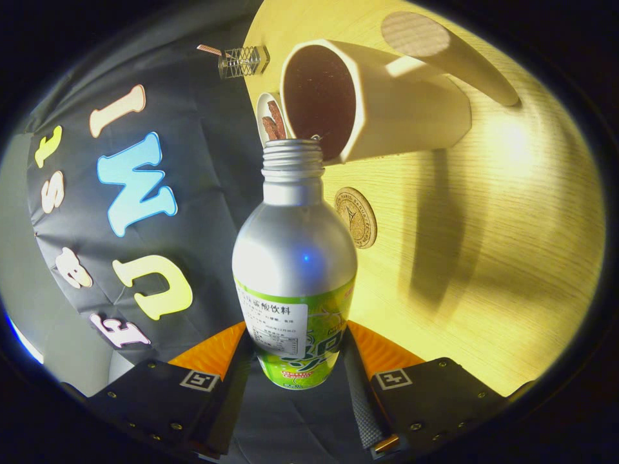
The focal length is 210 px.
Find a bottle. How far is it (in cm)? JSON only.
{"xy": [293, 253], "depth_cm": 8.3}
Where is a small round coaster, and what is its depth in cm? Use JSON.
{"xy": [353, 208], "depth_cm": 30.9}
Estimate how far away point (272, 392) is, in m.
0.721
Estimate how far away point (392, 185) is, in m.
0.224
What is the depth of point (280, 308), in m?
0.088
